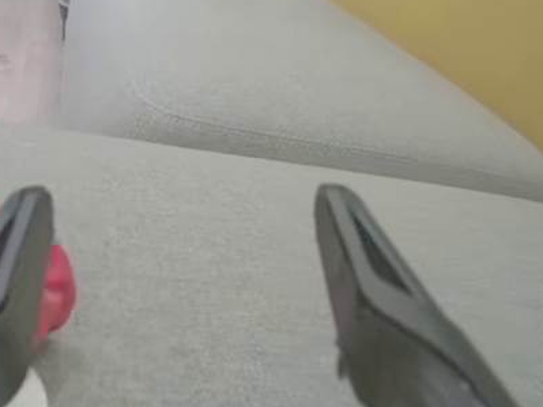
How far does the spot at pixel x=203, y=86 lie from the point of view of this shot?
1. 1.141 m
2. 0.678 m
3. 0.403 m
2
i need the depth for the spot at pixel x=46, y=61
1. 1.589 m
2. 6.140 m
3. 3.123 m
1
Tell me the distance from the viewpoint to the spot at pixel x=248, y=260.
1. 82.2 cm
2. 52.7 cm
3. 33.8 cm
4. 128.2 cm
3
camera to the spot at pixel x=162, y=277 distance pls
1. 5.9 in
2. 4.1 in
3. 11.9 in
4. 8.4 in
3
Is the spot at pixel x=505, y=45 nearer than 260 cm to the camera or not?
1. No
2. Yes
2
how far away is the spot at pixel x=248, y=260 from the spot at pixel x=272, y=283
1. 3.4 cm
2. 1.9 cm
2
